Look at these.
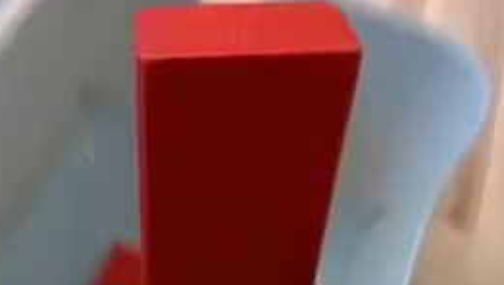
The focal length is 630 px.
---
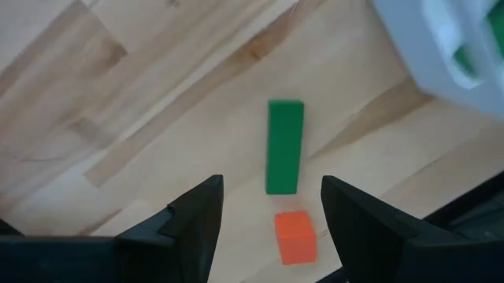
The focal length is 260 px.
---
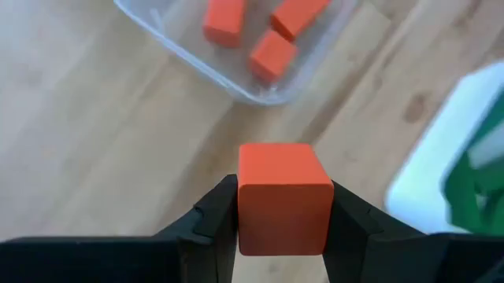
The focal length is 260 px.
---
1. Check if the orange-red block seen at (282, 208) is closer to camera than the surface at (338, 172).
Yes.
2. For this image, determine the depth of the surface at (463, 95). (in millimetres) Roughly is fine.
239 millimeters.
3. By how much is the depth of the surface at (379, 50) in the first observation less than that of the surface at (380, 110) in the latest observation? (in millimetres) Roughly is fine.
40 millimeters.
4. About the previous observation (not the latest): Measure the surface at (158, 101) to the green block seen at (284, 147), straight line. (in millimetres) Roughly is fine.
101 millimeters.
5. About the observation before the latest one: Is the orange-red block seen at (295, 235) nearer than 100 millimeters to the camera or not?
No.
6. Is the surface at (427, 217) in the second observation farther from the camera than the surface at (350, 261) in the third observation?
Yes.
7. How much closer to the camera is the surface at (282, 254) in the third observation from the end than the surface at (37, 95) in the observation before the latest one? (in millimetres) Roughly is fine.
98 millimeters.
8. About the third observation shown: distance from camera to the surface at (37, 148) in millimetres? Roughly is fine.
223 millimeters.
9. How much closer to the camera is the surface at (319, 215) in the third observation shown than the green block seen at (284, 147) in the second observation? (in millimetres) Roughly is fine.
117 millimeters.
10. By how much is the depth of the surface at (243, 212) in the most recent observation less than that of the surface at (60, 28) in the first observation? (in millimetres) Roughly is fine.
119 millimeters.
